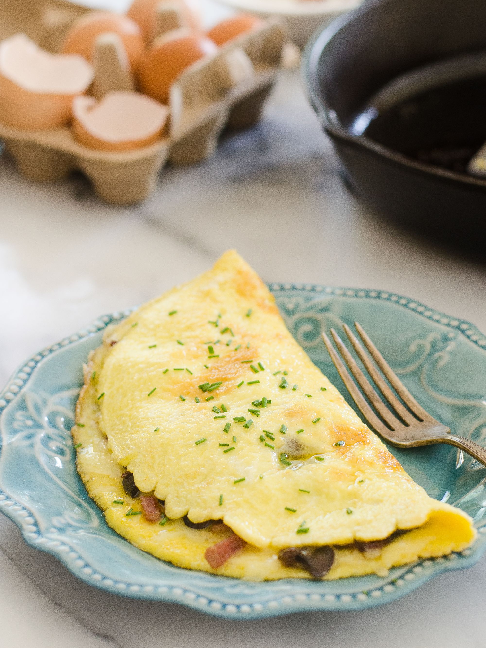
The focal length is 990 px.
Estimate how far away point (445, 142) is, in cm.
51.6
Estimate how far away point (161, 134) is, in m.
0.515
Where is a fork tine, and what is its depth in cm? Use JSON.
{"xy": [354, 390], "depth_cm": 38.1}
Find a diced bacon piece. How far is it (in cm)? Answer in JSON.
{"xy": [223, 551], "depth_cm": 31.4}
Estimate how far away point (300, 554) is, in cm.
31.0
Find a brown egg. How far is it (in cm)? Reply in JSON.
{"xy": [118, 120], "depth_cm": 51.4}
